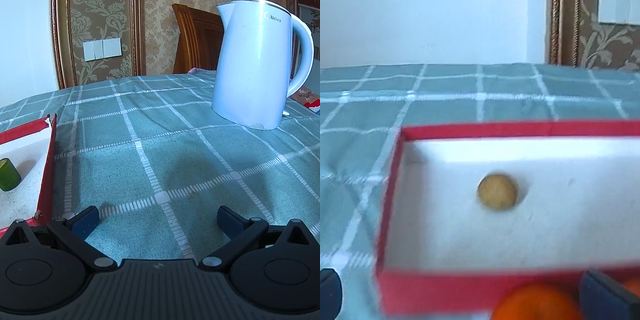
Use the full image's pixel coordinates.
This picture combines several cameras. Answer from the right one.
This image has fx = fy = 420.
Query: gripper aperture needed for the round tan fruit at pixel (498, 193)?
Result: 3.0 centimeters.
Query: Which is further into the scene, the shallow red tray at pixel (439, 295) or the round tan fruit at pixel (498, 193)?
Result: The round tan fruit.
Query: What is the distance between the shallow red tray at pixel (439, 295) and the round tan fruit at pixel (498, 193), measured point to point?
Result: 10.1 centimeters.
